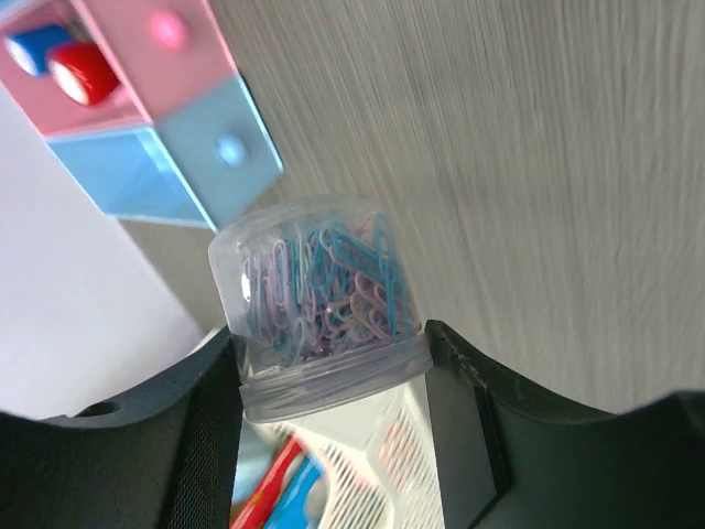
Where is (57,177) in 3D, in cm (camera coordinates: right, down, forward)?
(-34.9, -10.5, 50.5)

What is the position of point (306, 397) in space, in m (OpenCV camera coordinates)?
(-0.011, 0.032, 0.106)

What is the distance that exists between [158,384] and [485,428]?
0.06 m

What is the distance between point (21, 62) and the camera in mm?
289

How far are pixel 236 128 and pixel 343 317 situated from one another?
0.22 metres

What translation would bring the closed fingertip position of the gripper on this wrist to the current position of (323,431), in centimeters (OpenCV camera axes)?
(-2.5, 13.8, 26.1)

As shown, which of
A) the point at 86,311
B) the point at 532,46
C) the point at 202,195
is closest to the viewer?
the point at 532,46

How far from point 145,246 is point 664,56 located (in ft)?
1.82

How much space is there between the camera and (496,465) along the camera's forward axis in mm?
74

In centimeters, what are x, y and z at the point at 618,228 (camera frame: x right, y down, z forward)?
(13.6, -2.0, 22.0)

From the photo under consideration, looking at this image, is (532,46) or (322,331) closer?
(322,331)

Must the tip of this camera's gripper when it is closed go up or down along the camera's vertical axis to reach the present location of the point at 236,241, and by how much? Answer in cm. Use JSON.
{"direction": "up", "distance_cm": 2.5}

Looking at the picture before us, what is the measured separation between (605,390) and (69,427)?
334 mm

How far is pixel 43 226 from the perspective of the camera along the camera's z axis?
1.628 feet

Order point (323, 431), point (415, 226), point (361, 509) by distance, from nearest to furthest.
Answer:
1. point (415, 226)
2. point (323, 431)
3. point (361, 509)

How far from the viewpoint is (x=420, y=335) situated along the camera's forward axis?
0.391ft

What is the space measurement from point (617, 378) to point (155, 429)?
30.8 centimetres

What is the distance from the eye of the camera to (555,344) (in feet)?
0.97

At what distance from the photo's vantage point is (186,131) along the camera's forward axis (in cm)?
25.8

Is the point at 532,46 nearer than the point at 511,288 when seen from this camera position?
Yes

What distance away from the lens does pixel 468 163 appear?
0.24 meters

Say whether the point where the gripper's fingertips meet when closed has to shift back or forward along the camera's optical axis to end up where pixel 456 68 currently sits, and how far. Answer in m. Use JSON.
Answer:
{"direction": "forward", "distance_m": 0.061}

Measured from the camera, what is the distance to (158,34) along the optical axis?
24.1 cm

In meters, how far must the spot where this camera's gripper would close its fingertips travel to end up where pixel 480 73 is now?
0.14

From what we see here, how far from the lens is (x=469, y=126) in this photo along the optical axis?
226 millimetres

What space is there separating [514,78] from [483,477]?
181 mm

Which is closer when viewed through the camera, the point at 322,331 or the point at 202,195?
the point at 322,331
